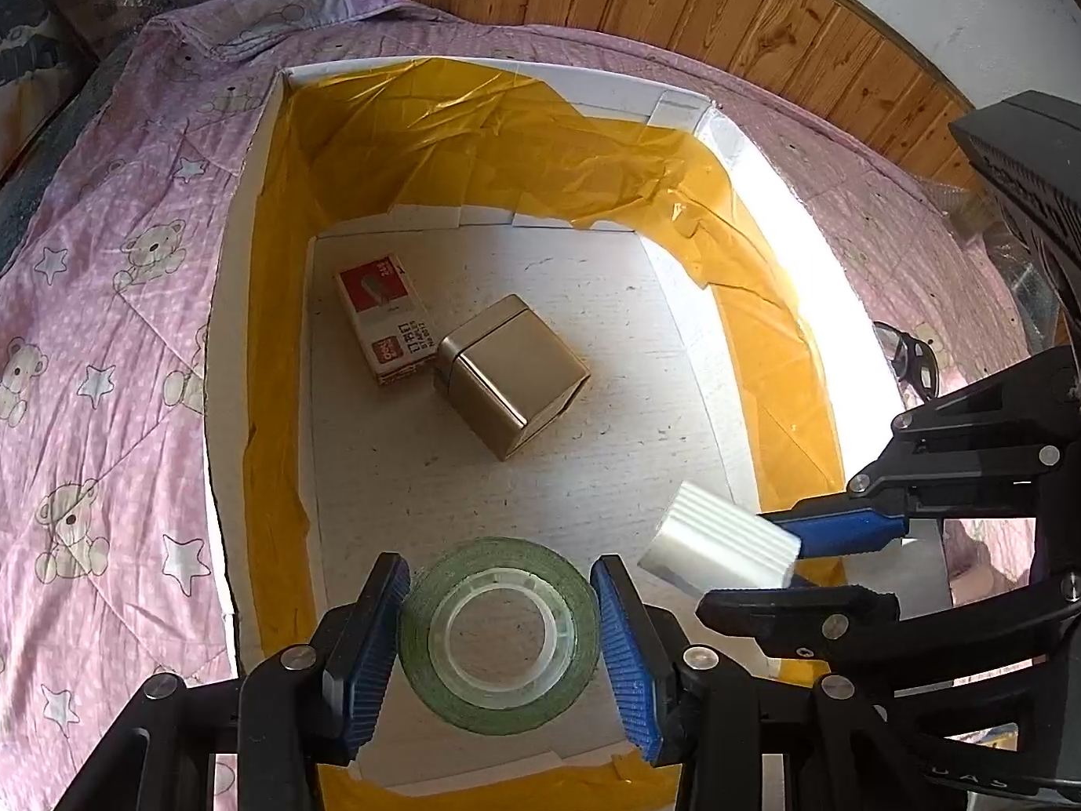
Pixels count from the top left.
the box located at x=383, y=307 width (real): 1.4 inches
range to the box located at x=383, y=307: 9.2 inches
